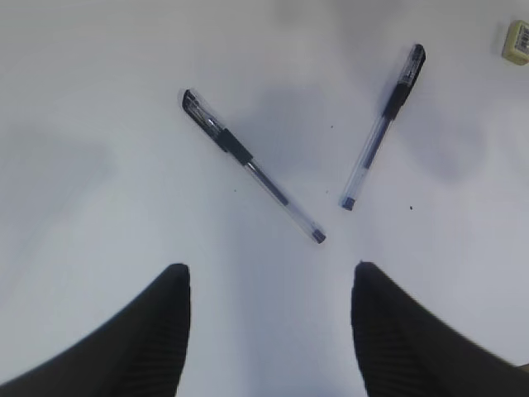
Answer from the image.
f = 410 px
Question: Determine the lateral and vertical displacement of the end effector required to align it with the pen at column 417, row 55 in the tool frame.
A) 4.8 in to the right, 2.0 in down
B) 4.8 in to the left, 2.0 in up
C) 4.8 in to the left, 2.0 in down
D) 4.8 in to the right, 2.0 in up
Answer: D)

Question: Tool tip moves 5 in along its heading. Still short of the pen at column 417, row 55 afterwards?
A) No
B) Yes
Answer: B)

